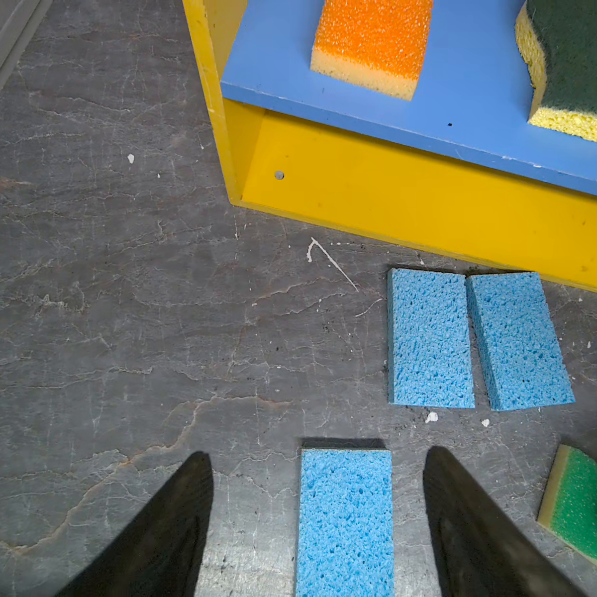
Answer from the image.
If someone wants to set a spoon beside the light-blue sponge seen at (431, 371) on the side opposite the gripper, which side, right or left, in the camera's view should they use?
Right
With the gripper at the image centre, which of its sides is more likely to bump the light-blue sponge seen at (431, 371), right or left?
Right
Suppose the image is mirrored top-to-bottom; is the blue sponge seen at (345, 544) then positioned higher in it than the light-blue sponge seen at (431, 371)?
Yes
